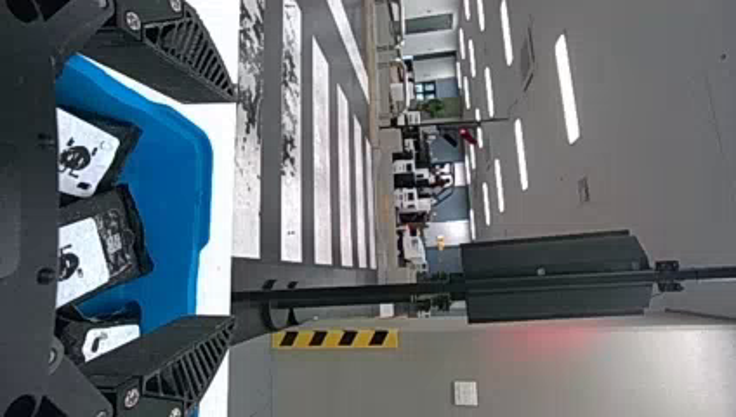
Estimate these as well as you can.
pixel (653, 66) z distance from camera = 2.80 m
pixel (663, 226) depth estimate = 2.75 m
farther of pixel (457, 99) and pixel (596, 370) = pixel (457, 99)
